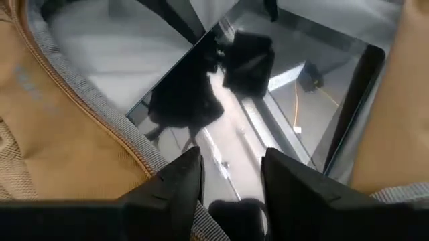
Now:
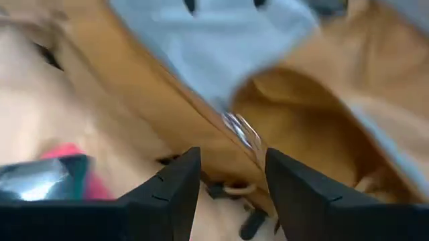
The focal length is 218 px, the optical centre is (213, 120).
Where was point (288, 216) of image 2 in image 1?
on the gripper
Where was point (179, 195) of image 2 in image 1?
on the gripper
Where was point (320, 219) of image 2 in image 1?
on the gripper
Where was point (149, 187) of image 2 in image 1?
on the gripper
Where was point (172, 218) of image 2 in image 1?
on the gripper
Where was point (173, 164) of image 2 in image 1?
on the gripper
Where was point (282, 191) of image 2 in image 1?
on the gripper
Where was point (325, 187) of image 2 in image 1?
on the gripper
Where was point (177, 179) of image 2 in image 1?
on the gripper
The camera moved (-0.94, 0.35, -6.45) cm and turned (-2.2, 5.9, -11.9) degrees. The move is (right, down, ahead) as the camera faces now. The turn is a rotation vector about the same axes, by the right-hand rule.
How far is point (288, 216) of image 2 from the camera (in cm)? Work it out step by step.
Match in image 1: it moves with the camera, so can't triangulate
Depth: about 8.0 cm
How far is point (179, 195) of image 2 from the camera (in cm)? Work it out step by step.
Match in image 1: it moves with the camera, so can't triangulate
Depth: about 6.4 cm
